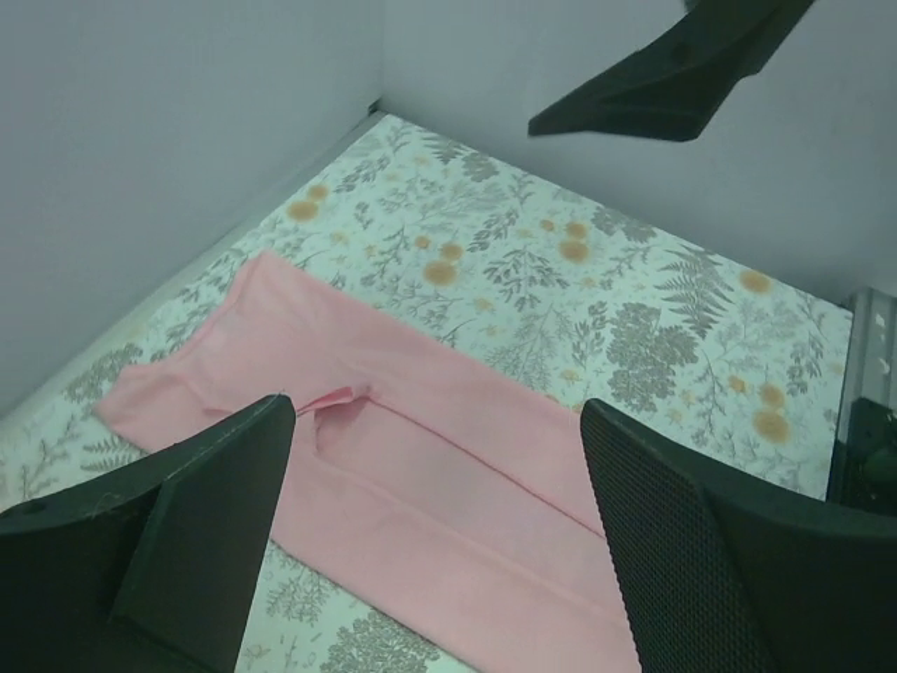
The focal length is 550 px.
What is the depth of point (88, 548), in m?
0.07
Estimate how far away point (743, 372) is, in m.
0.62
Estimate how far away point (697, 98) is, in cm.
23.4
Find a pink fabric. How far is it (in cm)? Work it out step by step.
Position in the image: (437, 491)
Edge pixels: (340, 584), (474, 362)
Size in pixels = √((474 - 340)² + (584 - 362)²) = 259 px
Actual size ≈ 25.6 cm
Depth = focal length · actual size / size in pixels = 550 · 25.6 / 259 = 54.4 cm
